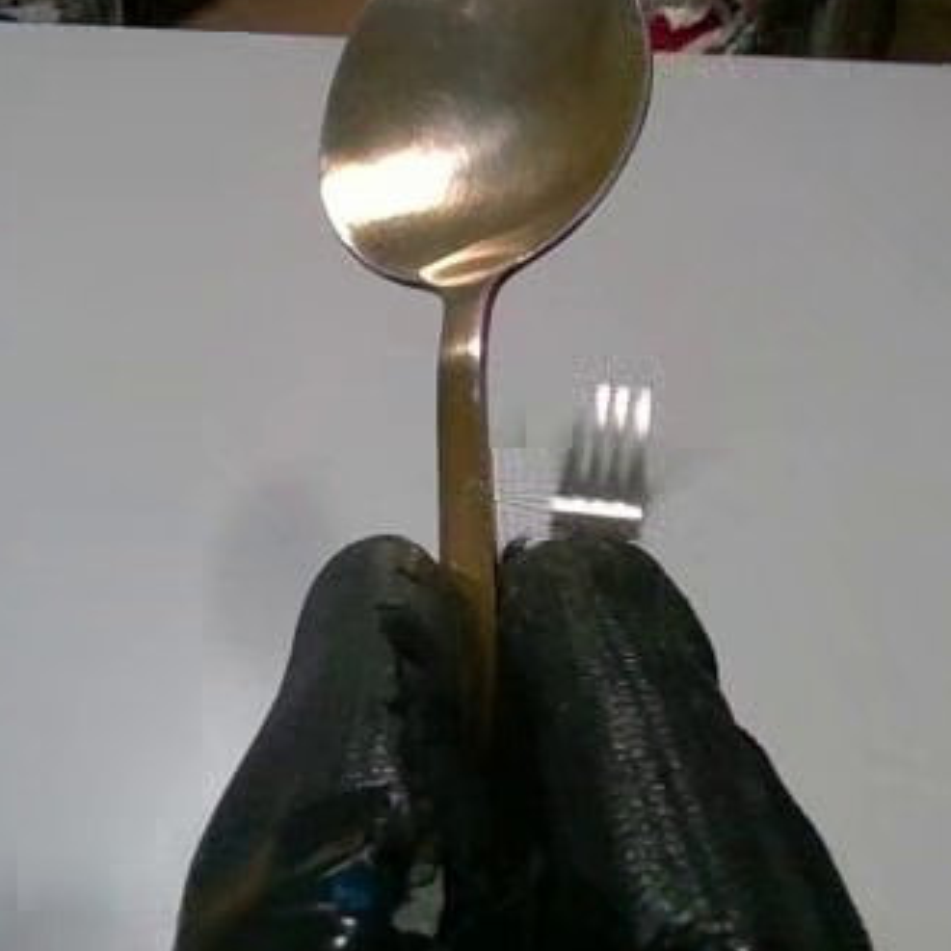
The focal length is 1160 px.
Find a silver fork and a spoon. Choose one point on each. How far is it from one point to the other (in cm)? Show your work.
Silver fork: at (602, 492), depth ~ 31.9 cm
Spoon: at (492, 73), depth ~ 13.1 cm
Gap across the image ~ 6.7 cm
Depth gap = 31.9 - 13.1 = 18.8 cm
Total distance = sqrt(gap across the image**2 + depth gap**2) = sqrt(6.7**2 + 18.8**2) = 20.0 cm
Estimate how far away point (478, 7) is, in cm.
13.3
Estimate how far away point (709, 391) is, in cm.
35.8
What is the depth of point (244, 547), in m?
0.309
